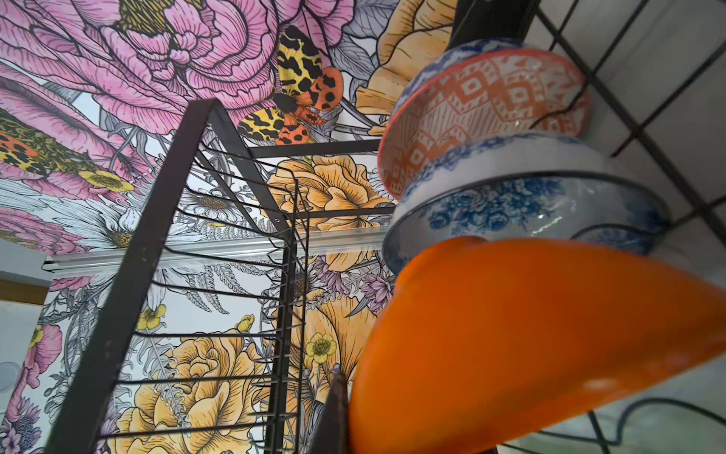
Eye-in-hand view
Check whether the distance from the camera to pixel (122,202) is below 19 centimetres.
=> no
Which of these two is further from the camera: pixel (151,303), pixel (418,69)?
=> pixel (151,303)
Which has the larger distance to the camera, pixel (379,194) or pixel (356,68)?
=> pixel (379,194)
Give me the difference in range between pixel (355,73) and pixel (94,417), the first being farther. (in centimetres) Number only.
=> 18.0
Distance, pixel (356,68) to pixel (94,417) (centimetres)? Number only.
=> 30.2
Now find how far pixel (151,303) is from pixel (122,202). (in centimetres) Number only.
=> 26.6
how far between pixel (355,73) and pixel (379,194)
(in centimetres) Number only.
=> 24.4
